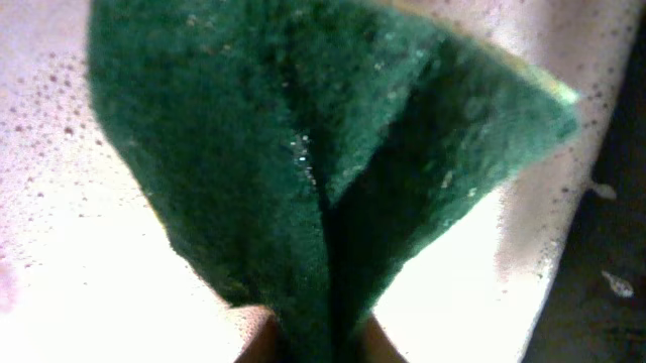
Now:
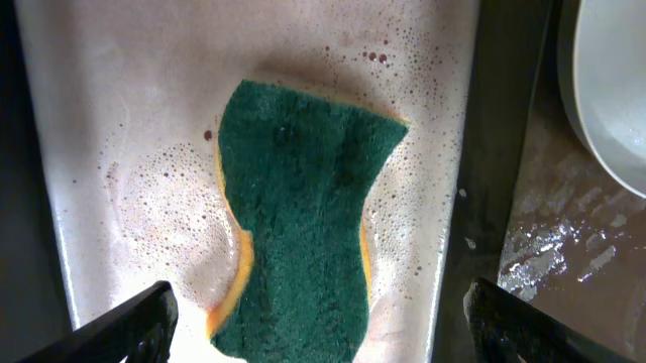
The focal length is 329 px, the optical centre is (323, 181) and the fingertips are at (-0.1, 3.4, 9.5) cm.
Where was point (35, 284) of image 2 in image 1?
out of view
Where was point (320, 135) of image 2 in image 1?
[342, 100]
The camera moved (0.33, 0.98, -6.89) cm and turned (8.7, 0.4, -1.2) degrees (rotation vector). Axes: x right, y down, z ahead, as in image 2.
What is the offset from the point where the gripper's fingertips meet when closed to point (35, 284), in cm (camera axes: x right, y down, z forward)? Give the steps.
Match in image 1: out of view, so can't triangulate
Estimated depth ≈ 13.9 cm
Right of the camera = (x − centre x) × depth ÷ focal length = (35 − 323) × 13.9 ÷ 329 = -12.2 cm
Down from the camera = (y − centre y) × depth ÷ focal length = (284 − 181) × 13.9 ÷ 329 = 4.4 cm
Offset = (right, down, depth) − fingertips = (-12.2, 4.4, 13.9) − (-0.1, 3.4, 9.5) = (-12.1, 1.0, 4.4) cm
Between the fingers? no
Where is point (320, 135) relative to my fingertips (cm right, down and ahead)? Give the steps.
Match in image 1: (342, 100)
Lens distortion: small
With the camera's turn undone = (342, 100) rotated by (-8.7, -0.4, 1.2) degrees = (340, 152)
Disparity in x = 340 − 320 = 20 px
Pixels from centre = 340 − 323 = 17 px
Depth = (focal length × move right − pixels from centre × move ahead) ÷ disparity = (329 × 0.33 − 17 × (-6.89)) ÷ 20 = (108.57 − (-117.13)) ÷ 20 = 225.7 ÷ 20 = 11.3 cm
Right of the camera = (x − centre x) × depth ÷ focal length = (320 − 323) × 11.3 ÷ 329 = -0.1 cm
Down from the camera = (y − centre y) × depth ÷ focal length = (135 − 181) × 11.3 ÷ 329 = -1.6 cm
Offset = (right, down, depth) − fingertips = (-0.1, -1.6, 11.3) − (-0.1, 3.4, 9.5) = (0.0, -5.0, 1.8) cm
Between the fingers? no
